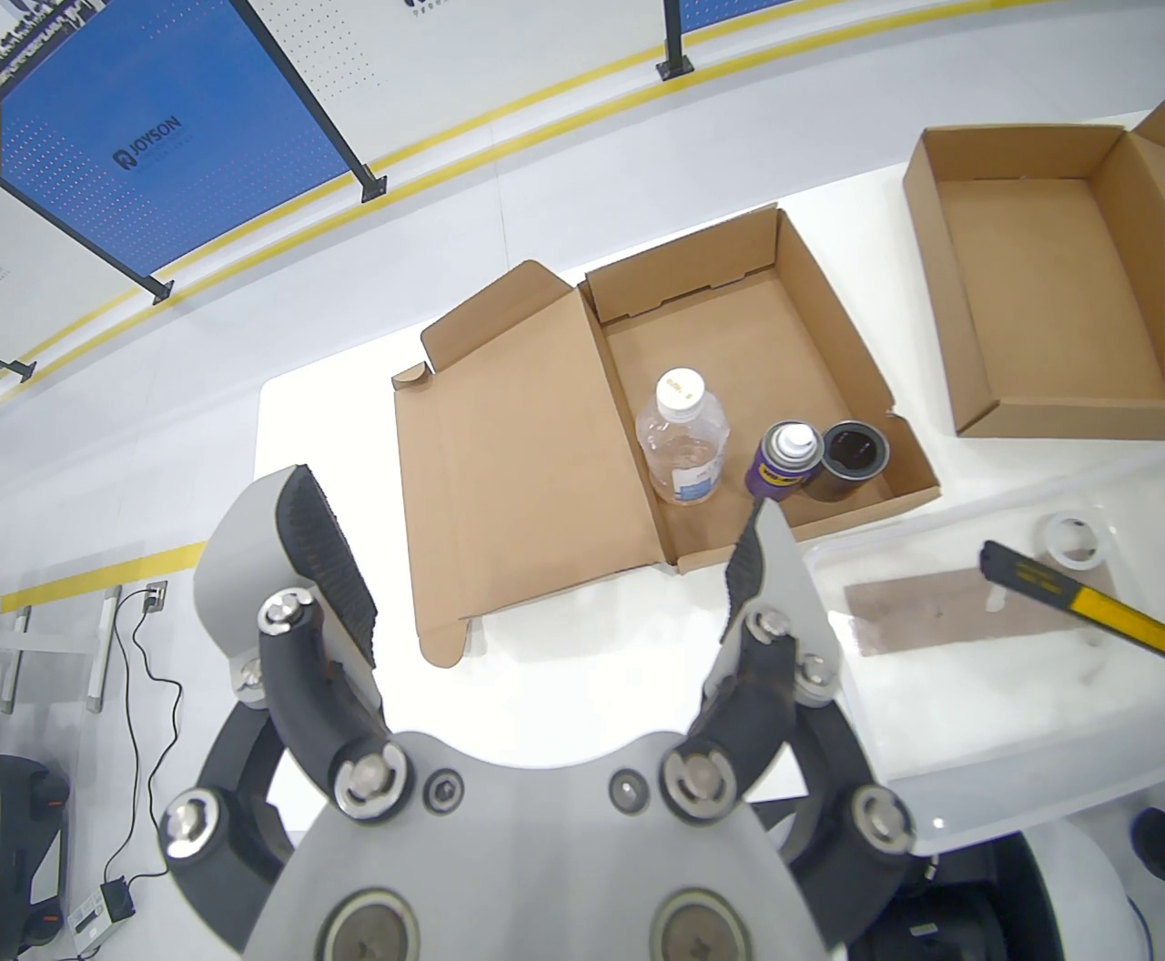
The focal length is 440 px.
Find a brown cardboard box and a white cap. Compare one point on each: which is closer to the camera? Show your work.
Brown cardboard box: pixel (523, 471), depth ≈ 44.9 cm
White cap: pixel (681, 389), depth ≈ 27.4 cm
Comparison: 27.4 < 44.9
Closer to the camera: white cap
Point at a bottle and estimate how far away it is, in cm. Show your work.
Pixel: (681, 431)
Edge pixels: (644, 449), (726, 423)
Size in pixels = sqrt((726 - 644)^2 + (449 - 423)^2) = 86 px
Physical size ≈ 6.1 cm
Depth = focal length * physical size / size in pixels = 440 * 6.1 / 86 = 31.2 cm
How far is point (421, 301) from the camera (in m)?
1.75
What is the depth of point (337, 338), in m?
1.82
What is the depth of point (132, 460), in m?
1.97
